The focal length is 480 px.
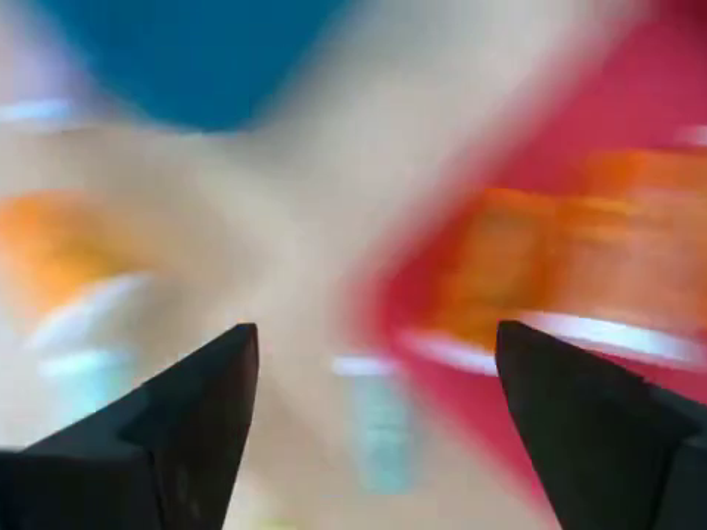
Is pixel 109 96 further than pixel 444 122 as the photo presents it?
Yes

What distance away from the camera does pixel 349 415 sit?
22.6cm

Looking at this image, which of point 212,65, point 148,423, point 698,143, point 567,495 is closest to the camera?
point 148,423

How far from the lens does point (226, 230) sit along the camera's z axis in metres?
0.23

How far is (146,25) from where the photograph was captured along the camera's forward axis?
0.755 feet

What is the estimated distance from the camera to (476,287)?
0.22m

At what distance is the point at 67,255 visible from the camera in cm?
24.2

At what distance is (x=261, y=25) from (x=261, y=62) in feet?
0.06

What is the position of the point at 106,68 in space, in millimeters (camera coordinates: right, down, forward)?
(-125, -100, 235)

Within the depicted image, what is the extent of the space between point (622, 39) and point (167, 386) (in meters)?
0.23

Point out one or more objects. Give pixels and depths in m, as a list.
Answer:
- orange bottle (609, 265): 0.208 m

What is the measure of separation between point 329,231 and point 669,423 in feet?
0.57

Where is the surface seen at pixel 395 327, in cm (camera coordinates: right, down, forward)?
(1.9, 2.9, 22.2)

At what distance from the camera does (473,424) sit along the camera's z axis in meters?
0.22

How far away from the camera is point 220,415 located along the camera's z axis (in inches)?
3.06

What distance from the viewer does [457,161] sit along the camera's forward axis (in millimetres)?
215

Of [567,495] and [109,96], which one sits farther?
[109,96]
